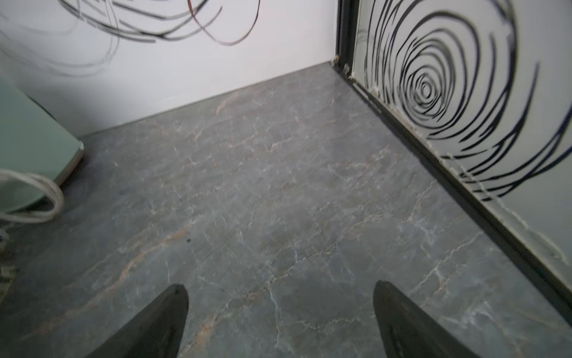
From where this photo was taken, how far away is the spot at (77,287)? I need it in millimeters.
210 mm
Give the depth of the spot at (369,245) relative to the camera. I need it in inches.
7.3 in
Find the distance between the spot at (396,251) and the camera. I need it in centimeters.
17.8 cm
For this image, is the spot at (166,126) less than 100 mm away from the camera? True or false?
false
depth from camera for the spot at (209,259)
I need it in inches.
8.0 in
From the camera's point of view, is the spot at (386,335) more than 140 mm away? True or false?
false
